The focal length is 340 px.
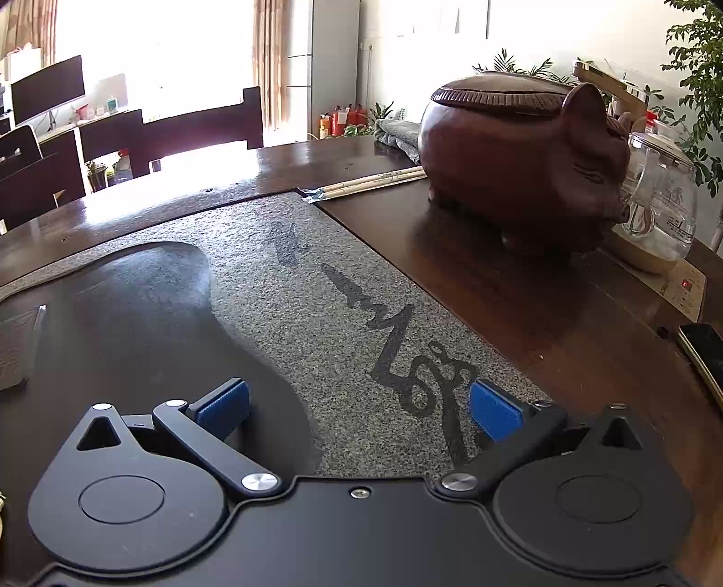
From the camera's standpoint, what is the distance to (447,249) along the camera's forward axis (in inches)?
10.54

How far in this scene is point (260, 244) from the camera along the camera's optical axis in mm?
265

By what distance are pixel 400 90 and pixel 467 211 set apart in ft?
9.472

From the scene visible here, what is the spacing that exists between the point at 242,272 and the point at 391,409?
0.144 metres

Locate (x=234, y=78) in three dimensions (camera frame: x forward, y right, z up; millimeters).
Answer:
(2753, -1273, 2164)

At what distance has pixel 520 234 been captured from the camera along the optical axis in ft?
0.851

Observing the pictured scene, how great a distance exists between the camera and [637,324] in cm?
20.3

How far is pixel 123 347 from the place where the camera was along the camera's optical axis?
16.8cm

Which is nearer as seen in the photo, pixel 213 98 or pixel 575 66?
pixel 575 66

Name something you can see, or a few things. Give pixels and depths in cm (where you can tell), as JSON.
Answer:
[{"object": "phone", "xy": [707, 356]}, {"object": "brown pig-shaped pot", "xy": [525, 160], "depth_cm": 21.4}, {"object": "glass kettle", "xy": [662, 201]}]

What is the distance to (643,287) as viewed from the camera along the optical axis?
247 mm

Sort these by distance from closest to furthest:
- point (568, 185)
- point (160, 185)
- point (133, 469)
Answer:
point (133, 469) < point (568, 185) < point (160, 185)

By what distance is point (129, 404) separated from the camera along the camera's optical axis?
0.451 ft

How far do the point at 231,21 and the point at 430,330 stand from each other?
3.689 metres

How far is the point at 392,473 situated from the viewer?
0.402 feet

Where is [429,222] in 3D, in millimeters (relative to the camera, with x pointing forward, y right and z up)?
(308, 63, 66)

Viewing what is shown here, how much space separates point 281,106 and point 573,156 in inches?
143.94

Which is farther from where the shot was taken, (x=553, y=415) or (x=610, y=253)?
(x=610, y=253)
